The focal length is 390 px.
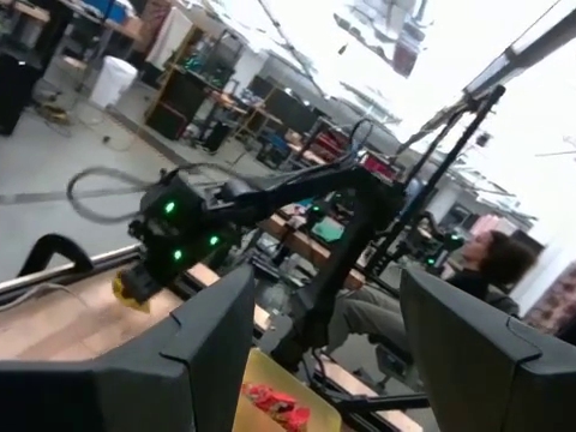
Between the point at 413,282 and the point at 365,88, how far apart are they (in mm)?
5301

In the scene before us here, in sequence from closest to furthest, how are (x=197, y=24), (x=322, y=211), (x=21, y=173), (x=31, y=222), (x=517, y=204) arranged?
(x=322, y=211), (x=31, y=222), (x=21, y=173), (x=517, y=204), (x=197, y=24)

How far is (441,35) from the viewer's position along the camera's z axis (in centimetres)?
401.5

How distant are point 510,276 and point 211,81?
450.0cm

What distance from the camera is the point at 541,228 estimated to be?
4.561m

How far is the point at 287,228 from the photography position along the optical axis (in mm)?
1825

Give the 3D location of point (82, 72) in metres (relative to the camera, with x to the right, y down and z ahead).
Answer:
(-2.564, -1.788, 4.881)

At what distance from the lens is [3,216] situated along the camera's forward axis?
7.050 ft

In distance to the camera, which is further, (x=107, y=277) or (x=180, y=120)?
(x=180, y=120)

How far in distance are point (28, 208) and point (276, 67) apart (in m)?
3.764

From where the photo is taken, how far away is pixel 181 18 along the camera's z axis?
201.39 inches

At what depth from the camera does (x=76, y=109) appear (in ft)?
14.749

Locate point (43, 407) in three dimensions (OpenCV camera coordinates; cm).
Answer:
(-2.2, 1.8, 3.6)

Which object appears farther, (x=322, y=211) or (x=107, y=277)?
(x=322, y=211)

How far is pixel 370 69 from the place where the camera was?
4.970m

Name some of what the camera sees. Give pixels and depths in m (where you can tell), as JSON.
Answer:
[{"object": "person", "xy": [474, 270], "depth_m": 2.103}, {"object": "yellow packet", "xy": [133, 304]}]

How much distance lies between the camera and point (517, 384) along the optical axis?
0.058m

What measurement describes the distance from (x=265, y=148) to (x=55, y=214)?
131.11 inches
